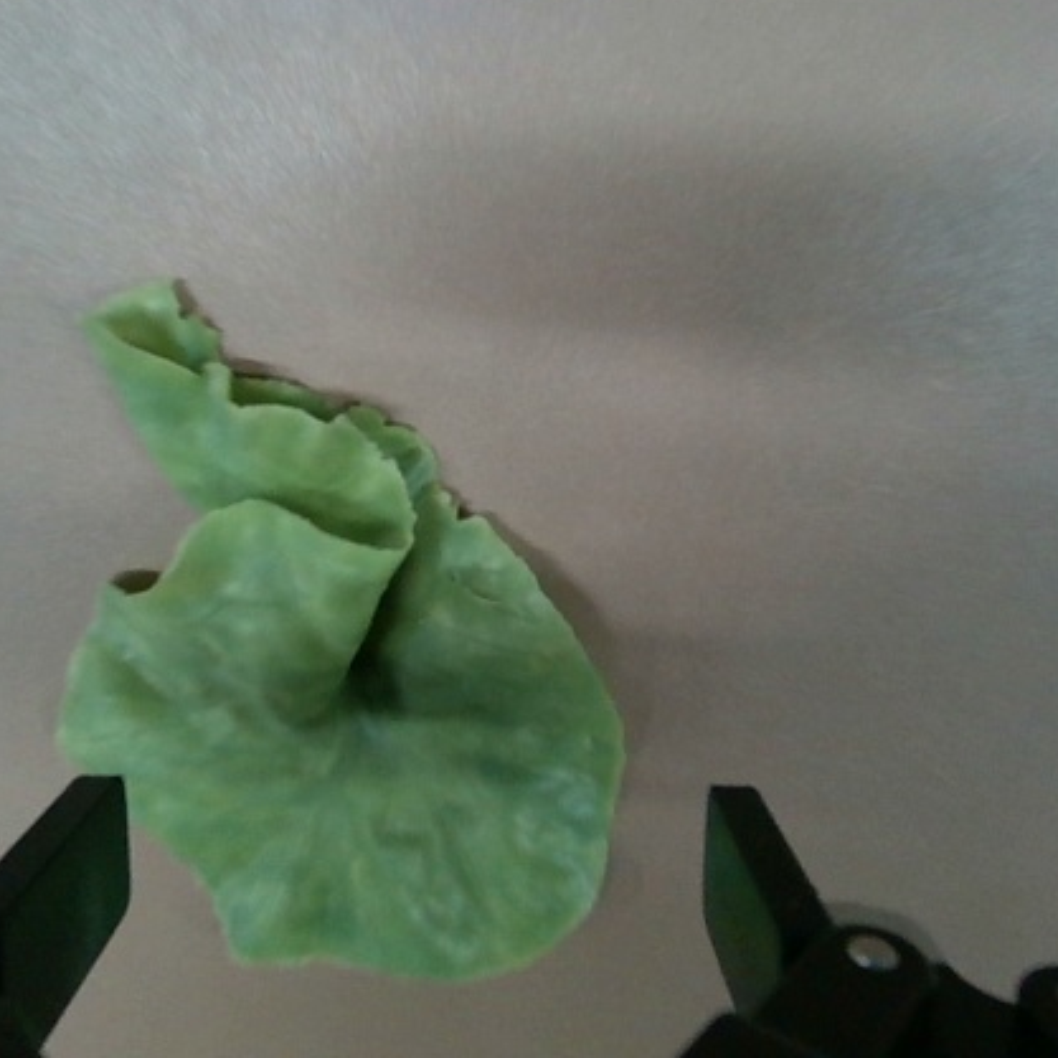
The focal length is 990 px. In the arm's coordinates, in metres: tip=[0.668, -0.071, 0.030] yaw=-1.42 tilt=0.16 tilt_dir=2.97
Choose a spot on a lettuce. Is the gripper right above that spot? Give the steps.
Lettuce: at (351, 714)
Where the gripper would land: (436, 733)
Offset right in the picture ≈ -0.017 m
Offset up in the picture ≈ 0.004 m
Picture right, in the arm's axes = (cos(yaw), sin(yaw)) = (cos(-1.42), sin(-1.42)) = (0.150, -0.989)
Picture up, in the arm's axes = (-sin(yaw), cos(yaw)) = (0.989, 0.150)
Move = offset right · picture right + offset up · picture up = -0.017 · (0.150, -0.989) + 0.004 · (0.989, 0.150) = (0.001, 0.017) m
Goal = tip + move = (0.668, -0.071) + (0.001, 0.017) = (0.669, -0.054) m
Distance to move = √(0.001² + 0.017²) = 0.017 m
Lined up (within 0.02 m)? 0.017 < 0.02, so yes
